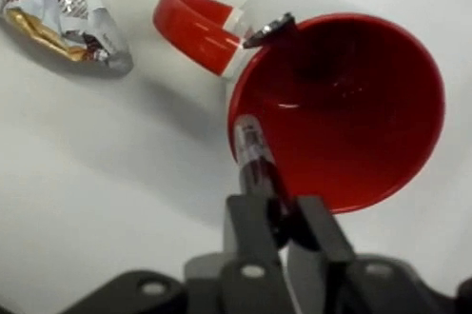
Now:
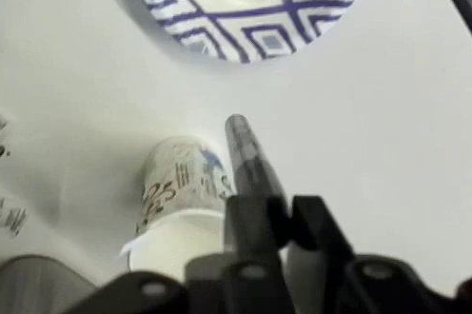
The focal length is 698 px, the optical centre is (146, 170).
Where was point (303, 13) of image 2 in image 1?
out of view
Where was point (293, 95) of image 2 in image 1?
out of view
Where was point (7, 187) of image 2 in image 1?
out of view
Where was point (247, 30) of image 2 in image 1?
out of view
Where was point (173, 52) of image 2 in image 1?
out of view
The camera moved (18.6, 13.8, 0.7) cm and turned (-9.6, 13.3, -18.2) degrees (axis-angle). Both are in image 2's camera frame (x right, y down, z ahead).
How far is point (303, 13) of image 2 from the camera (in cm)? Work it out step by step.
Match in image 1: out of view, so can't triangulate
Depth by eye: about 46.6 cm
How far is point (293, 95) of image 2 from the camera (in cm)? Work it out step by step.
Match in image 1: out of view, so can't triangulate
Depth by eye: about 52.7 cm
